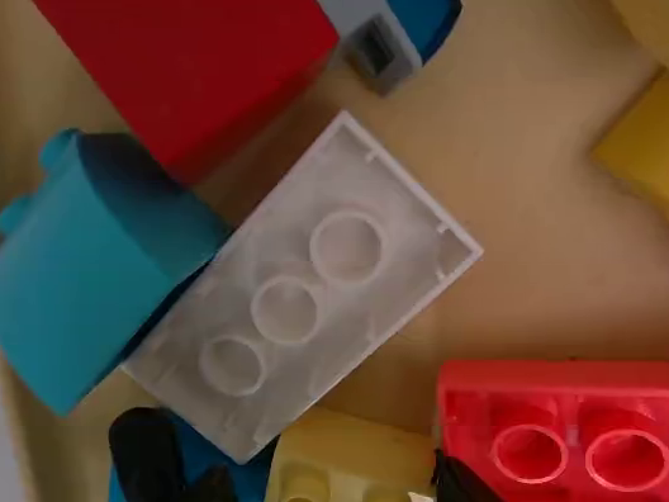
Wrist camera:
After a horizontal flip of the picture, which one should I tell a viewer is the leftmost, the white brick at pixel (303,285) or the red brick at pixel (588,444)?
the red brick
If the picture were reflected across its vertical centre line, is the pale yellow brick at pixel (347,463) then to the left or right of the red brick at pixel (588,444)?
right
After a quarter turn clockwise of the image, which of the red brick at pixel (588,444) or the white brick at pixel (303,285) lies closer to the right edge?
the white brick
